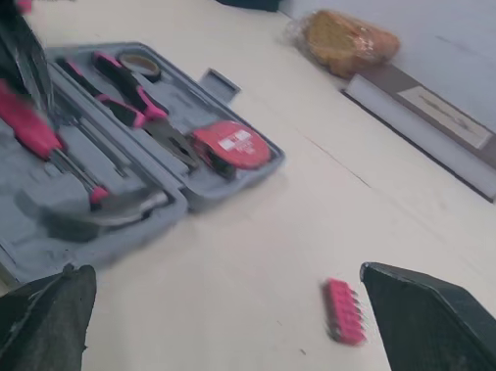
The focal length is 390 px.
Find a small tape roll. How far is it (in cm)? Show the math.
Position in the image: (137, 63)
Endpoints: (122, 54), (160, 75)
Apparent size = sqrt((160 - 122)^2 + (75 - 54)^2) = 43 px
True size: about 4.5 cm
Depth = focal length * true size / apparent size = 390 * 4.5 / 43 = 40.8 cm
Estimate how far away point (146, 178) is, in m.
0.271
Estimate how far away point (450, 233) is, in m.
0.431
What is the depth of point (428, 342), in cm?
7.3
